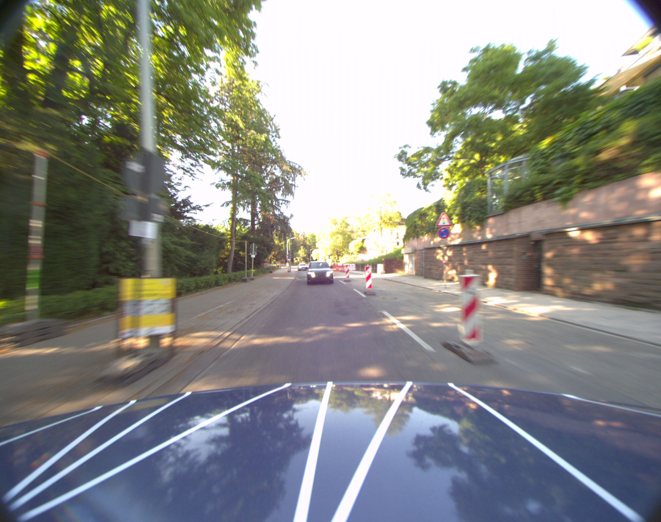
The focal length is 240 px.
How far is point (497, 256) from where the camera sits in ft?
35.2

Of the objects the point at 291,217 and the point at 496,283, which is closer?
the point at 496,283

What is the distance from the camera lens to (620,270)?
635cm

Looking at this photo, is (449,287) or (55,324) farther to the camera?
(449,287)

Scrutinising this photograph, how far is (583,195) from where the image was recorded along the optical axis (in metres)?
7.79

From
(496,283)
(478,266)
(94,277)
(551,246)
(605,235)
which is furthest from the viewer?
(478,266)

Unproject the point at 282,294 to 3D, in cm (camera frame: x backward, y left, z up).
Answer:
(-1217, 246, -172)

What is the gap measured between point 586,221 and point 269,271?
90.7 ft

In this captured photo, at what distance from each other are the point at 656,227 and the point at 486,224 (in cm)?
675

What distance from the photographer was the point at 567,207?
8276mm

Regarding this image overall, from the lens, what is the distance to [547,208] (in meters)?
9.07

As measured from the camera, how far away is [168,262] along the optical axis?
32.6 ft

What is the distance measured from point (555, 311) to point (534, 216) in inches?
183

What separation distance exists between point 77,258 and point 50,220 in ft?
3.65

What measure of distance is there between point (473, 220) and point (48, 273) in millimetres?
16444

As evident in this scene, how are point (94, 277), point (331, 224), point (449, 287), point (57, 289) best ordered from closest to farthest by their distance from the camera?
point (57, 289)
point (94, 277)
point (449, 287)
point (331, 224)

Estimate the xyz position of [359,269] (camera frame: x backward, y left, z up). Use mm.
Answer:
(-35788, -4377, -1350)

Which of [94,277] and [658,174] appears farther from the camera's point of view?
[94,277]

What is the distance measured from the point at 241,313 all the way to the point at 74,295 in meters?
4.29

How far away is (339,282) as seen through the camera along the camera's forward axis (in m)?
18.3

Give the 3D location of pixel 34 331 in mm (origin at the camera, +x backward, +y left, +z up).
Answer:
(-4199, 5321, -1266)

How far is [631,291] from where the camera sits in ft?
20.0

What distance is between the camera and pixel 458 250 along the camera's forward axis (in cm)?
1370
